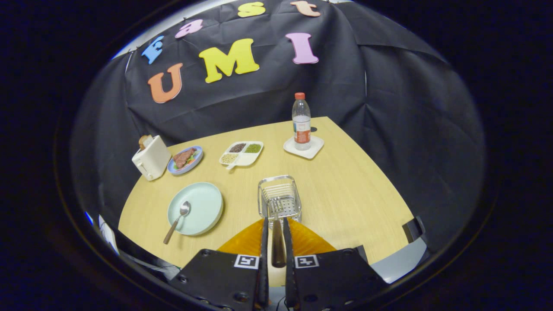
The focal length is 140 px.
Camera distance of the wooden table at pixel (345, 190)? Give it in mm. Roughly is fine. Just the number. 345
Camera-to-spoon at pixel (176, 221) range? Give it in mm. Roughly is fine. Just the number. 270
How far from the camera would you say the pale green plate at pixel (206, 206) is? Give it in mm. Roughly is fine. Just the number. 348
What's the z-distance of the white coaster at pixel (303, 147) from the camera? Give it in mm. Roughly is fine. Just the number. 512
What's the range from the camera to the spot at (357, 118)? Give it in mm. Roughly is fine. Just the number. 900
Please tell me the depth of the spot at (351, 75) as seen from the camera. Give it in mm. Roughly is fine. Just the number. 693
